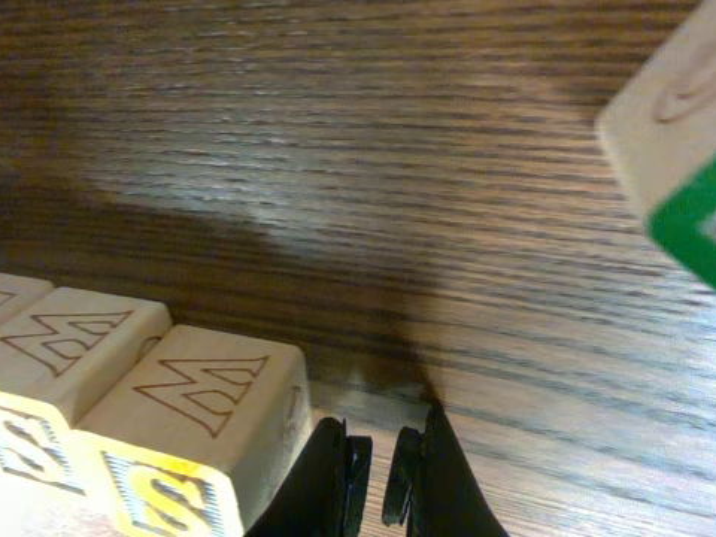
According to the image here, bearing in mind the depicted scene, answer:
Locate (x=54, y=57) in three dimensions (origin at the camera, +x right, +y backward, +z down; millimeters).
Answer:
(-52, -80, -36)

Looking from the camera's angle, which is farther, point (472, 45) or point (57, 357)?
point (57, 357)

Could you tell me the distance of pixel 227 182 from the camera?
0.083m

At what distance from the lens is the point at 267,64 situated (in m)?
0.071

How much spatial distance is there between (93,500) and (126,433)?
2.4 cm

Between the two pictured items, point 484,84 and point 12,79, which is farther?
point 12,79

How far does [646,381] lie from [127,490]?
0.297 ft

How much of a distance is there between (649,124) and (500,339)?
0.148 feet

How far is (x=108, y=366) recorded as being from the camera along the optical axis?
0.289 ft

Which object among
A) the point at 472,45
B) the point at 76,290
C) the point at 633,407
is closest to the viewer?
the point at 472,45

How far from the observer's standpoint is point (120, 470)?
0.269ft

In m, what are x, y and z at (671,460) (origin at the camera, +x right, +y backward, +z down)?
(0.055, -0.085, 0.034)

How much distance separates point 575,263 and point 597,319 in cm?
1.1

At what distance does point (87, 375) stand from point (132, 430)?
0.046ft

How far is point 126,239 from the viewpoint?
97 millimetres

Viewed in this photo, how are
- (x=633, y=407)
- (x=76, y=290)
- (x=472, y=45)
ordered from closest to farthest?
(x=472, y=45)
(x=633, y=407)
(x=76, y=290)

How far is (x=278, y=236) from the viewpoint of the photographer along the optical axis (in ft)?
0.281

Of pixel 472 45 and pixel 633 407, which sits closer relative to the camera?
pixel 472 45

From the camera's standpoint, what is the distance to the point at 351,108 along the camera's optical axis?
2.78 inches

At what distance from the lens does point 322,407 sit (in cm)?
10.5

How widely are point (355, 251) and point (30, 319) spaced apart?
7.0 centimetres

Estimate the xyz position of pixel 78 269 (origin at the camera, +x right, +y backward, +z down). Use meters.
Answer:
(-0.062, -0.106, 0.000)

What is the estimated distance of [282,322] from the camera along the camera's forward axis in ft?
0.315
